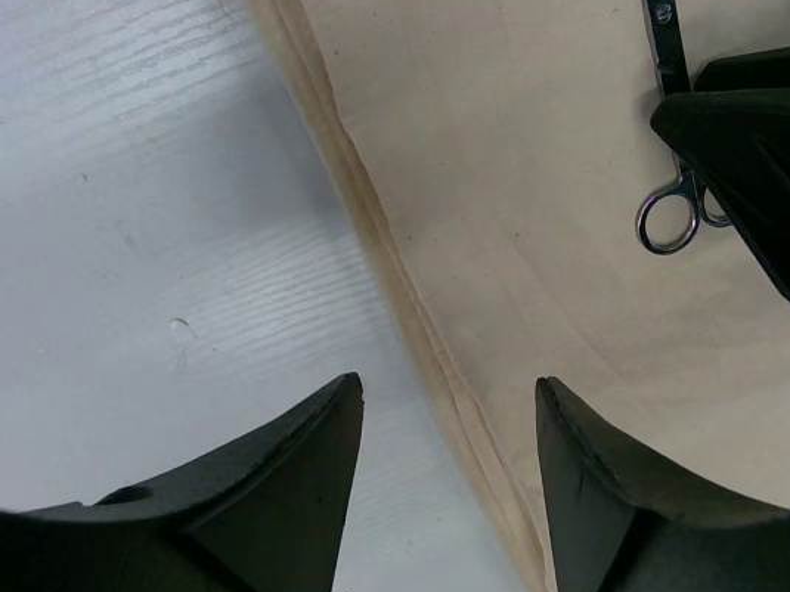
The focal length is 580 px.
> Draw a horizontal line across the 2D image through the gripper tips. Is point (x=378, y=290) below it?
no
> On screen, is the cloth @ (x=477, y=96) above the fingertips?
yes
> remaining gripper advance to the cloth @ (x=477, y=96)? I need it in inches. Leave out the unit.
3.9
